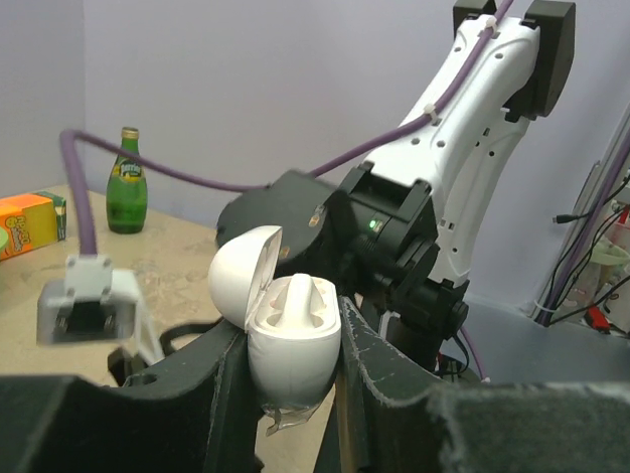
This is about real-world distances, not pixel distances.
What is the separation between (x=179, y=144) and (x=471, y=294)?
26.63 inches

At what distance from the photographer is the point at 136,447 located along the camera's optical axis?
0.046 meters

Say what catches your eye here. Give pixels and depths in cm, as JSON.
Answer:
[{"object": "white charging case", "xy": [293, 348], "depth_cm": 9.2}, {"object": "white earbud", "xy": [295, 296], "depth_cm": 11.3}]

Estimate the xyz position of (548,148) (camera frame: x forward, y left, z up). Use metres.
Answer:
(0.662, -0.401, 0.151)

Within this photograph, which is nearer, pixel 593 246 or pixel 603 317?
pixel 593 246

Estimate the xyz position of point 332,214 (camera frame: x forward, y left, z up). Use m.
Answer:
(0.200, -0.009, 0.011)

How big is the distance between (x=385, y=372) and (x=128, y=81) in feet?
3.020

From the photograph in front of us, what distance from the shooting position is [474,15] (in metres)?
0.329

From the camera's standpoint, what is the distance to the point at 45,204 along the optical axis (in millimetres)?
594

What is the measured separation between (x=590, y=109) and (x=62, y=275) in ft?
2.799

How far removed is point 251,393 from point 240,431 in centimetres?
1.4

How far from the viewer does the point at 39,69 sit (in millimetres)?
741

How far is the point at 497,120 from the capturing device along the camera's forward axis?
0.380 meters

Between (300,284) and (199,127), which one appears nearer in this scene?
(300,284)

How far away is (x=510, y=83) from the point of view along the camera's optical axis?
32.1 centimetres

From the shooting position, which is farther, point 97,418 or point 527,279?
point 527,279

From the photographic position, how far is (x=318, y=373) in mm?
95

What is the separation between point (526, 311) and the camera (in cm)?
74.5
